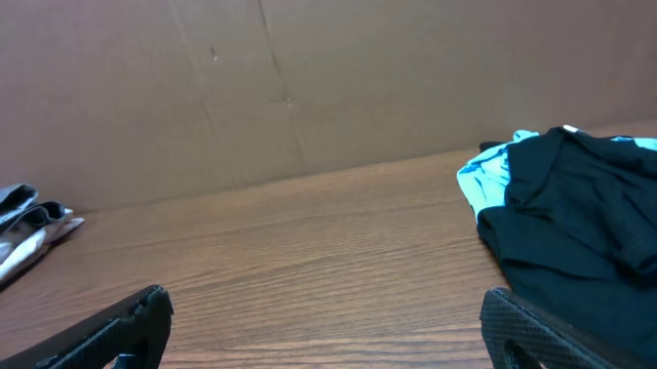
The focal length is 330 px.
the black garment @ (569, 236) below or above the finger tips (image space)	Above.
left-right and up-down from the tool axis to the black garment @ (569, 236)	23.0 centimeters to the right / 10.5 centimeters down.
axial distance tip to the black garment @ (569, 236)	19.4 centimeters.
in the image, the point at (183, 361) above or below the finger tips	Below.
